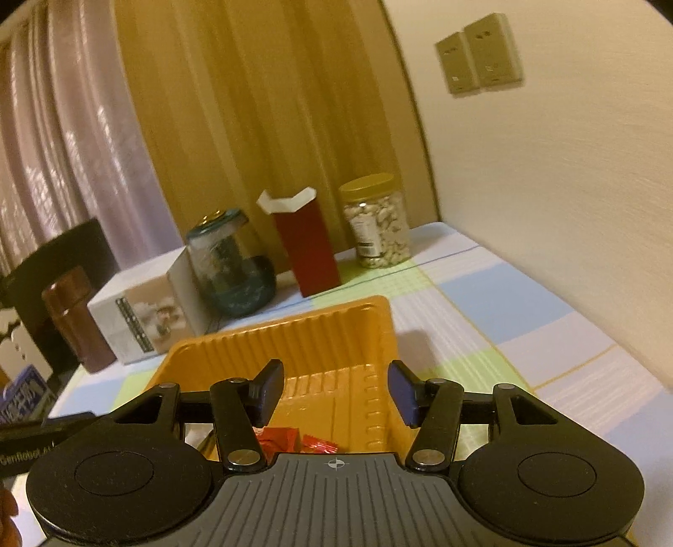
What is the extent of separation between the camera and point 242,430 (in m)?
0.067

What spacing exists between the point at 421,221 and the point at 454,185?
0.406 feet

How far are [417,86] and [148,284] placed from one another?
581mm

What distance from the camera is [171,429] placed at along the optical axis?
0.064 m

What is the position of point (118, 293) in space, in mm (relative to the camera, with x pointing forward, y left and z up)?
(428, 355, -4)

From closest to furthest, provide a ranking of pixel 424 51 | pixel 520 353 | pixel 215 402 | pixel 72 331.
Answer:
pixel 215 402
pixel 520 353
pixel 424 51
pixel 72 331

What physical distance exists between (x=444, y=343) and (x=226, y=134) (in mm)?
497

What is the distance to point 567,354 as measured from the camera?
0.809ft

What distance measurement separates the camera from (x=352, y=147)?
545 millimetres

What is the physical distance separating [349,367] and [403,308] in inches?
4.61

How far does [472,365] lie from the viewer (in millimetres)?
286

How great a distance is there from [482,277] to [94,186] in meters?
1.704

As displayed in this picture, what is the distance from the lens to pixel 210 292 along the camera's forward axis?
49.3 cm

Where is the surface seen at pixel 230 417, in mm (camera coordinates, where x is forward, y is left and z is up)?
(73, 27, -32)

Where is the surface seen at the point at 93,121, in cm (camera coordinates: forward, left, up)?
(104.5, 120.6, 84.4)

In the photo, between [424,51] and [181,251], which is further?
[181,251]

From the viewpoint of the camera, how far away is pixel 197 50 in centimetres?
41.4

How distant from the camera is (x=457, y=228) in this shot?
22.48 inches

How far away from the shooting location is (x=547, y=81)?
0.678ft

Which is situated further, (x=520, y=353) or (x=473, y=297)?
(x=473, y=297)

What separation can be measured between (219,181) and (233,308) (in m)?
0.241

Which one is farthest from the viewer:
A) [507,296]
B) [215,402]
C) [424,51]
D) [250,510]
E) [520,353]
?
[424,51]

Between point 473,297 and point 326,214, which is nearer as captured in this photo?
point 473,297
